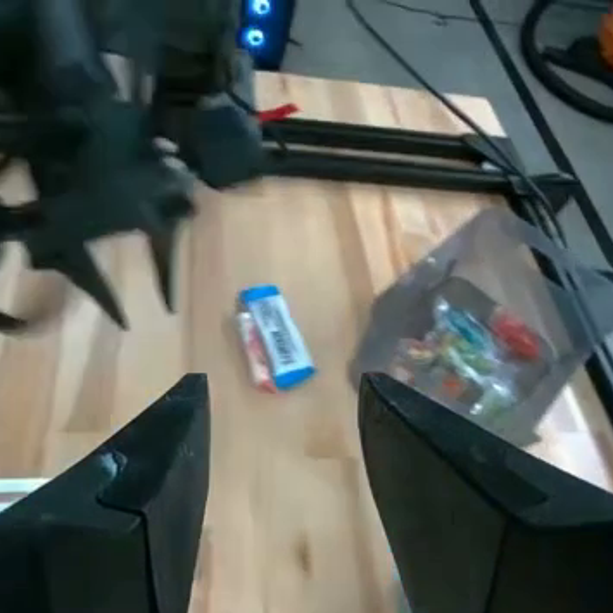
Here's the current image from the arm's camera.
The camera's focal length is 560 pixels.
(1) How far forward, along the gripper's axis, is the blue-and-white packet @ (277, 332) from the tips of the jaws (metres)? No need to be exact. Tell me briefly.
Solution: 0.32m ahead.
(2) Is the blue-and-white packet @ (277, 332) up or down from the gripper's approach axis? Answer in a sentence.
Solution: The gripper should go down.
